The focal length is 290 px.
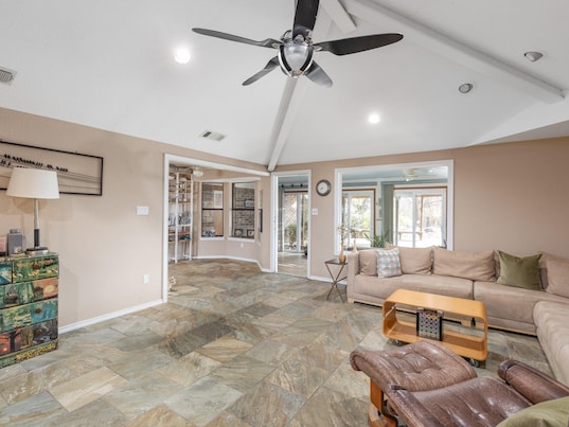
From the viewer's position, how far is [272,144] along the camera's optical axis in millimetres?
5543

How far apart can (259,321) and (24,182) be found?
112 inches

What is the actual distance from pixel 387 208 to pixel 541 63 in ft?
19.7

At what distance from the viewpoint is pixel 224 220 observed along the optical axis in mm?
8245

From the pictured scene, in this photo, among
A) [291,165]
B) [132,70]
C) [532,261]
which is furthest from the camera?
[291,165]

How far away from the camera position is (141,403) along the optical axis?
2048 millimetres

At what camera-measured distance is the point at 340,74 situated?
355 centimetres

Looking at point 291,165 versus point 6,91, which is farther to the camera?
point 291,165

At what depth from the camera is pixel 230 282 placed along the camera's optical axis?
542cm

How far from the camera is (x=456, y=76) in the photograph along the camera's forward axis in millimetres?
3271

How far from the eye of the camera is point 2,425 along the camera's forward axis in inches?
71.5

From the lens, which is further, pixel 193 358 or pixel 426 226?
pixel 426 226

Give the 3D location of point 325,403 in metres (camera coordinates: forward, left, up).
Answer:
(2.09, -0.30, -1.38)

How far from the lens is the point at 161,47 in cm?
282

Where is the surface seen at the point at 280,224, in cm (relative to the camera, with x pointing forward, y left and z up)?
(912, 15, -34)

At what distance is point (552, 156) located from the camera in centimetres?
389

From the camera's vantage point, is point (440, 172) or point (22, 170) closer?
point (22, 170)

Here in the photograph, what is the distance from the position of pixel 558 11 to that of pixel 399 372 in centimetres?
265

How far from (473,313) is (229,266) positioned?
17.2ft

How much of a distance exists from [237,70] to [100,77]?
57.3 inches

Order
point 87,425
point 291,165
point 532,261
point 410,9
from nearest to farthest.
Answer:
1. point 87,425
2. point 410,9
3. point 532,261
4. point 291,165

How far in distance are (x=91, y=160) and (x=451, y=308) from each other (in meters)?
4.31

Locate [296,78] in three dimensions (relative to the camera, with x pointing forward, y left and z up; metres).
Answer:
(3.84, -0.15, 1.81)
